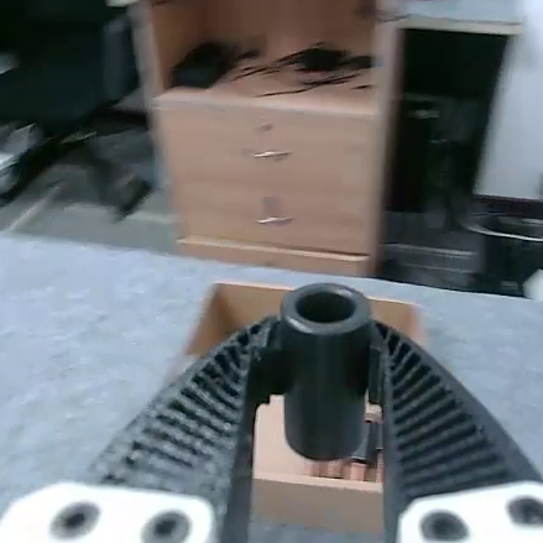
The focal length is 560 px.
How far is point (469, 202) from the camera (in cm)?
164.6
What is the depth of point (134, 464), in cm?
8.5
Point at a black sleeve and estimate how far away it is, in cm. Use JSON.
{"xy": [324, 389], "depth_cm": 12.3}
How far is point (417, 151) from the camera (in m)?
1.55
